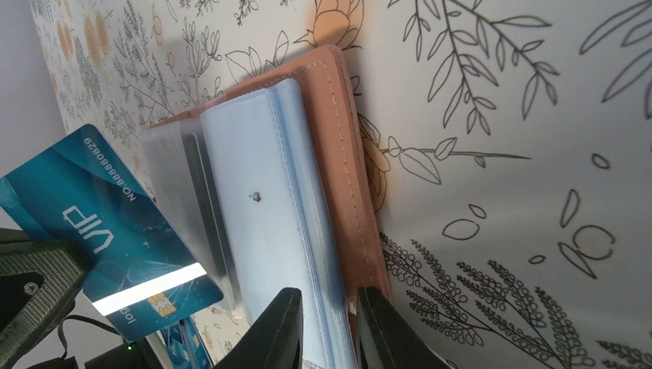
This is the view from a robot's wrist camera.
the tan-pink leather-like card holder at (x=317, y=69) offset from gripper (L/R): left 5 millimeters
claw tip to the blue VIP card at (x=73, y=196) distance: 108 millimeters
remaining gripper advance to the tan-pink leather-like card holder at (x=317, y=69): 17 millimeters
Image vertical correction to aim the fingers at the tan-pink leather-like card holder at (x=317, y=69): up
